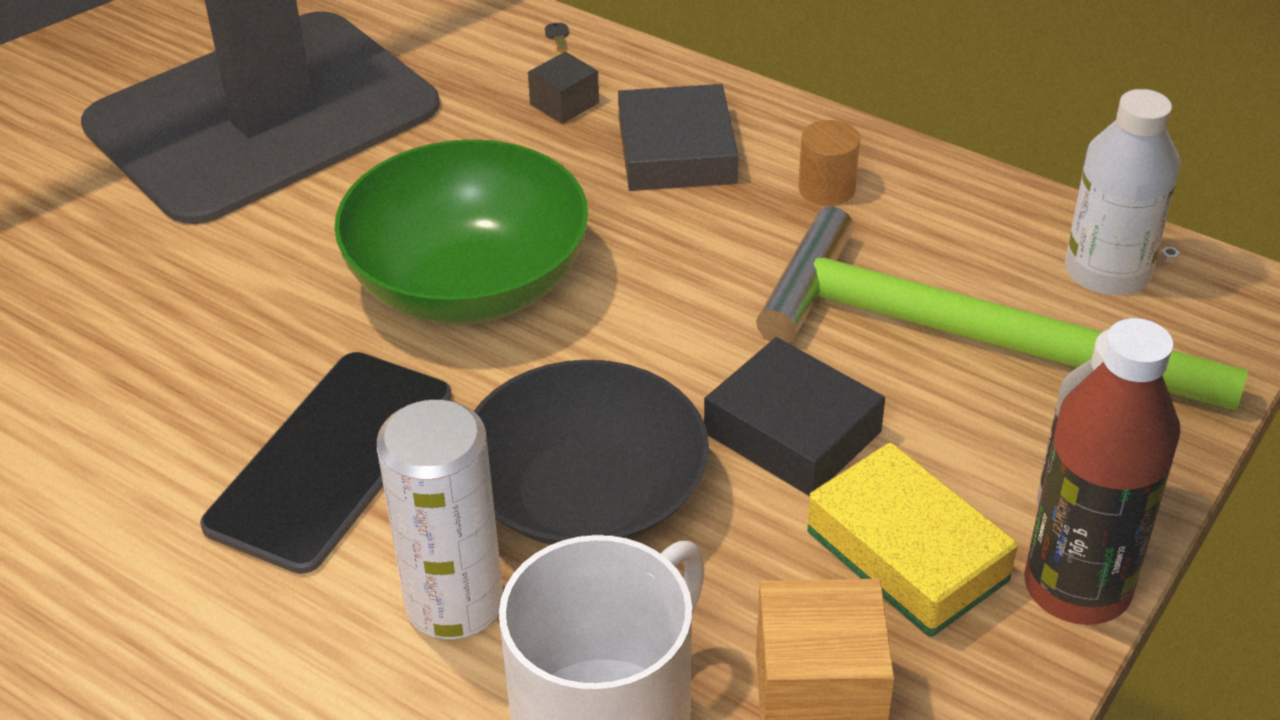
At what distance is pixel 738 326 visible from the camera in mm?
1092

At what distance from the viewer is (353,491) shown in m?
0.98

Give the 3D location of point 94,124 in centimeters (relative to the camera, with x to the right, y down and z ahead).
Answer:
(-39.0, -16.8, 124.1)

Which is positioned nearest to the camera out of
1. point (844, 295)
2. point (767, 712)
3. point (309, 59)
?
point (767, 712)

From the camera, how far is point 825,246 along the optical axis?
1109 mm

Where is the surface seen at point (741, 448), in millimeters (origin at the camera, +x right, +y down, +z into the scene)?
(59, 51, 1007)

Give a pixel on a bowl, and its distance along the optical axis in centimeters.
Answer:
(462, 229), 115.7 centimeters

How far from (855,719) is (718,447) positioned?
218 mm

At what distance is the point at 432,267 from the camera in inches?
44.55

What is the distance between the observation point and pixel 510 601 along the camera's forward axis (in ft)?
2.69

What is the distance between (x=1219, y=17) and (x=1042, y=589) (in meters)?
2.32

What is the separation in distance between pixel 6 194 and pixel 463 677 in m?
0.54

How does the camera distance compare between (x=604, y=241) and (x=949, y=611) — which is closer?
(x=949, y=611)

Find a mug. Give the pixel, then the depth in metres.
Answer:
[601, 631], 0.887 metres

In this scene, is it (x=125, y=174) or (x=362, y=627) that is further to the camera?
(x=125, y=174)

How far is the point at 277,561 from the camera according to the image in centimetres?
95.2

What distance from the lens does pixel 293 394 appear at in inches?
41.50

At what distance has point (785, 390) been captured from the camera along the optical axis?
1007mm

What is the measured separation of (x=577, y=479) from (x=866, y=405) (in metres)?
0.17
